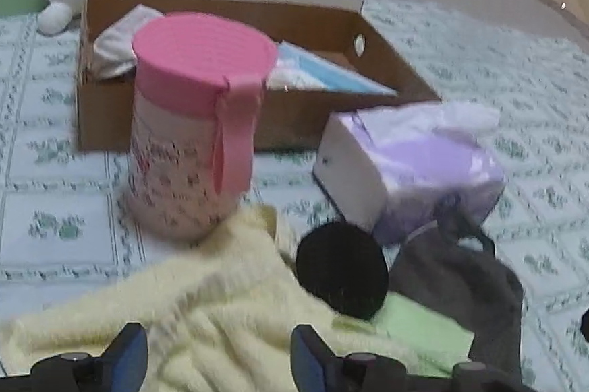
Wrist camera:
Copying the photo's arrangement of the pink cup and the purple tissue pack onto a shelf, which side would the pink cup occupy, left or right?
left
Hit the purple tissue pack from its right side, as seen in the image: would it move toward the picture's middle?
yes
